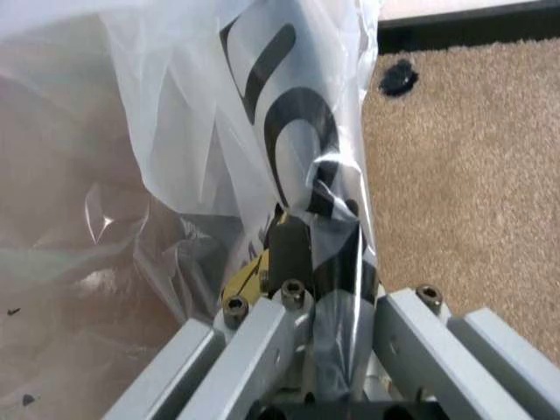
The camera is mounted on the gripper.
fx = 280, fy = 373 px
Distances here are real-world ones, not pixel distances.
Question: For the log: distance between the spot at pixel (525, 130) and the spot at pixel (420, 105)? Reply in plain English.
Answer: Taking depth into account, the spot at pixel (525, 130) and the spot at pixel (420, 105) are 13.3 cm apart.

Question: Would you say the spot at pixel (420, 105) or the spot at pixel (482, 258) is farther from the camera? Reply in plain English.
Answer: Given the spot at pixel (420, 105) and the spot at pixel (482, 258), the farther one from the lens is the spot at pixel (420, 105).

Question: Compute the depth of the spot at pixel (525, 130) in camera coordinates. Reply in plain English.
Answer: The spot at pixel (525, 130) appears at a camera distance of 37.8 cm.

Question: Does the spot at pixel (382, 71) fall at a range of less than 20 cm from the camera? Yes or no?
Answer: No.

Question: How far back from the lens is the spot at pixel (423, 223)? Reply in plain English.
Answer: In camera coordinates, the spot at pixel (423, 223) has a depth of 38.4 cm.

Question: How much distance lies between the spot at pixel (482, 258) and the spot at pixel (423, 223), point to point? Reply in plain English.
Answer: distance from the spot at pixel (482, 258) to the spot at pixel (423, 223) is roughly 7.3 cm

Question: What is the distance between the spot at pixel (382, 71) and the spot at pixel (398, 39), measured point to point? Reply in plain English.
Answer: The real-world distance between the spot at pixel (382, 71) and the spot at pixel (398, 39) is approximately 4.0 cm.

